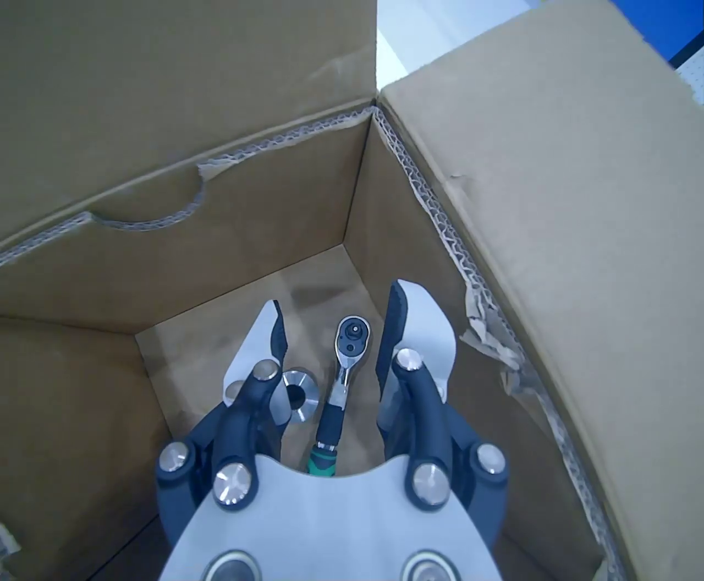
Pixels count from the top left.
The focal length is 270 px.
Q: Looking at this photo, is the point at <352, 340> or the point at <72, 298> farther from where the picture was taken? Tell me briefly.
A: the point at <352, 340>
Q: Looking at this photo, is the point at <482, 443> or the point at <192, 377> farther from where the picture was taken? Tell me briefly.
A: the point at <192, 377>
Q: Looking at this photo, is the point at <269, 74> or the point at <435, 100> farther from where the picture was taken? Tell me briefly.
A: the point at <435, 100>
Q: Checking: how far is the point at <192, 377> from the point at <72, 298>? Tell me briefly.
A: I'd say 116 millimetres.
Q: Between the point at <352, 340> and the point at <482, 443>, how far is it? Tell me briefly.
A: approx 161 millimetres
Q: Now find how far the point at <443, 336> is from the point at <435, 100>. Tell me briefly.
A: That's roughly 106 millimetres.
